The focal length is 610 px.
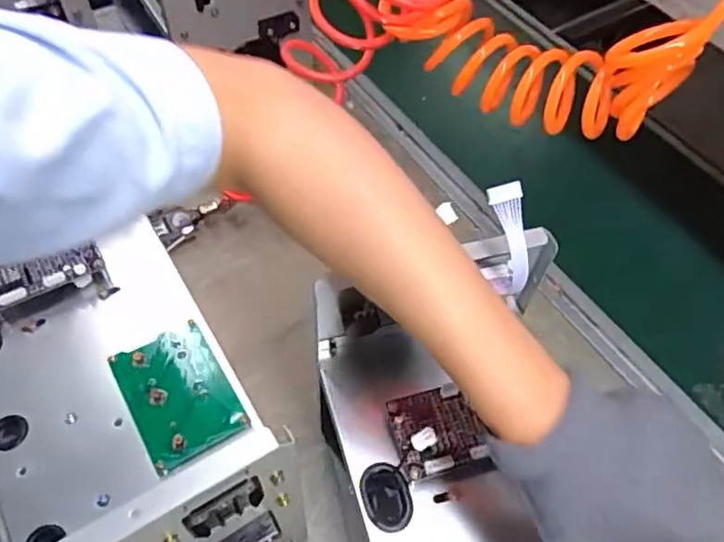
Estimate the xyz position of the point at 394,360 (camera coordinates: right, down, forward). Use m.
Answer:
(0.028, 0.078, 0.530)

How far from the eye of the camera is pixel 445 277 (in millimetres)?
294

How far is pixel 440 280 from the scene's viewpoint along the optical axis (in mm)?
294

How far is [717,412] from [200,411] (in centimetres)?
55.8

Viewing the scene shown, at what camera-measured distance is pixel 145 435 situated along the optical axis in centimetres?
44.6

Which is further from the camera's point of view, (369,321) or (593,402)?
(369,321)

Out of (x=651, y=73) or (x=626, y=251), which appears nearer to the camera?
(x=651, y=73)

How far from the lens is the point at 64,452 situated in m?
0.44

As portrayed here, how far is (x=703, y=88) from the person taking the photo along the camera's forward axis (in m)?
0.93

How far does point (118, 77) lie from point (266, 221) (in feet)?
1.76

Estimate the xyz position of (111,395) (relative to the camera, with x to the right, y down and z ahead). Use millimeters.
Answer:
(-190, 95, 466)

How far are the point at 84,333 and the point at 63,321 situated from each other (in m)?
0.02

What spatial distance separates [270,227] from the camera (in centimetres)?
77.4

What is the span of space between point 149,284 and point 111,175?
0.30 meters

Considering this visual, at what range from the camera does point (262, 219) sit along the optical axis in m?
0.78

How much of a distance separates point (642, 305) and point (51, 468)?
0.78m

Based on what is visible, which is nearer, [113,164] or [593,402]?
[113,164]

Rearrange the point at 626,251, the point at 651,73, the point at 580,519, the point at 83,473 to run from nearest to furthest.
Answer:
the point at 580,519 → the point at 651,73 → the point at 83,473 → the point at 626,251

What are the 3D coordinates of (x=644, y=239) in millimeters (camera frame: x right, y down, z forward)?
(404, -45, 871)

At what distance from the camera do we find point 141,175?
25.3 centimetres

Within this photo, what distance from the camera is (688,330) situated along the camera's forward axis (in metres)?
0.84

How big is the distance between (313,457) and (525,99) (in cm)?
39.7

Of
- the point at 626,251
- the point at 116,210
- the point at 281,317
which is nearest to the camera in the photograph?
the point at 116,210
